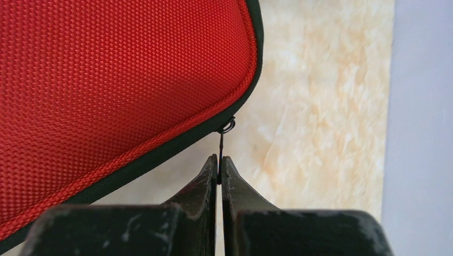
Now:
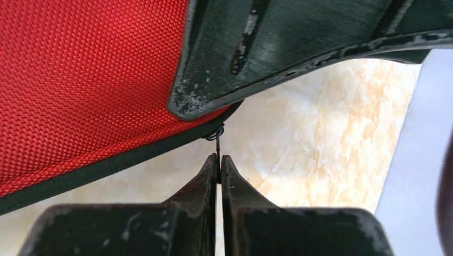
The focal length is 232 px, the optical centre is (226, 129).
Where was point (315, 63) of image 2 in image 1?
moved
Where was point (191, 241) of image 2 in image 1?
on the gripper
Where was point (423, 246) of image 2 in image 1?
[439, 175]
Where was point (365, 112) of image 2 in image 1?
[351, 58]
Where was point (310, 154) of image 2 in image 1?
[309, 110]
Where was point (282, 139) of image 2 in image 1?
[279, 99]
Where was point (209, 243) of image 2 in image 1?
on the gripper
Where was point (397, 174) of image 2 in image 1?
[397, 114]
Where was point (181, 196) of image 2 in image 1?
on the gripper
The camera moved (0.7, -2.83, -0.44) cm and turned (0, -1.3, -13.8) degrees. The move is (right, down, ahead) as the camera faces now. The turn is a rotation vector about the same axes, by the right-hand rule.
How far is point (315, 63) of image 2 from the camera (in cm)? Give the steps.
Match in image 1: it moved, so can't triangulate
Depth ≈ 7.8 cm
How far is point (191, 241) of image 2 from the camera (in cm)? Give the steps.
Match in image 1: it moves with the camera, so can't triangulate
Depth ≈ 4.5 cm
